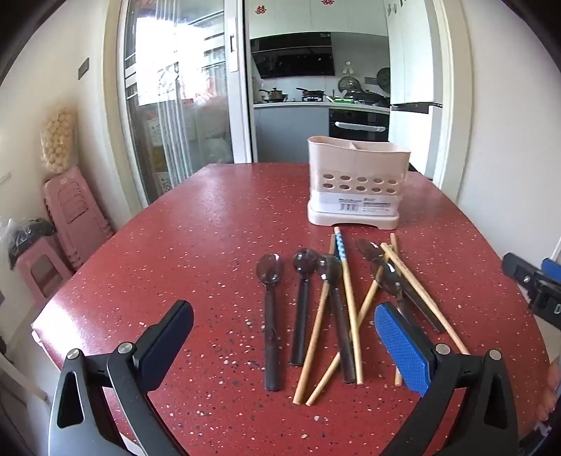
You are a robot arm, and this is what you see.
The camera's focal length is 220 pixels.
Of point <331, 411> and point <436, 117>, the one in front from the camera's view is point <331, 411>.
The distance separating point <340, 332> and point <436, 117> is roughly 74.0 cm.
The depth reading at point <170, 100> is 65.4 cm.
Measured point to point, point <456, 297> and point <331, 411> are 20.1 cm apart.
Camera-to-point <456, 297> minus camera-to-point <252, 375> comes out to 4.1 cm.
